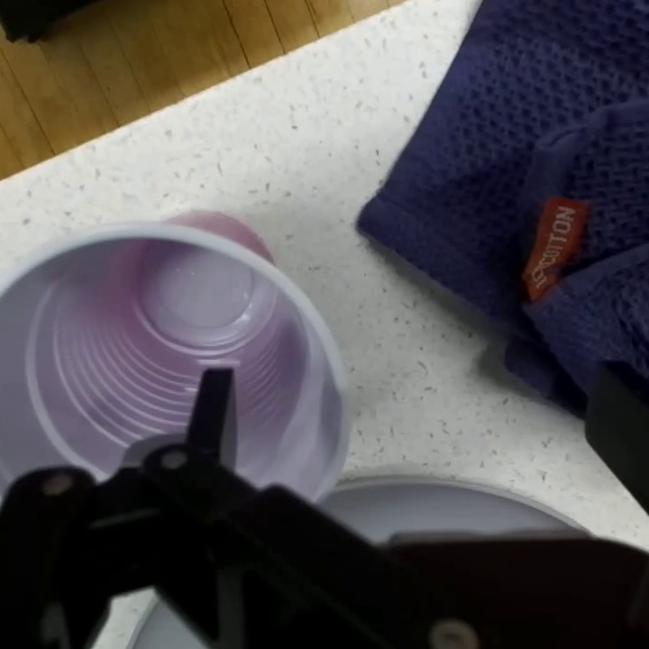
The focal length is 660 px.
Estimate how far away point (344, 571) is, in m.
0.080
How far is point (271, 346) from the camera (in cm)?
25.6
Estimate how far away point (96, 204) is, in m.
0.254
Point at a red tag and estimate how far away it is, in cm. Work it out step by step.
Location: (555, 246)
Edges: (532, 243), (575, 256)
Size in the image = sqrt((575 - 532)**2 + (256 - 243)**2) = 45 px
True size ~ 1.5 cm
Depth = focal length * true size / size in the image = 660 * 1.5 / 45 = 22.0 cm
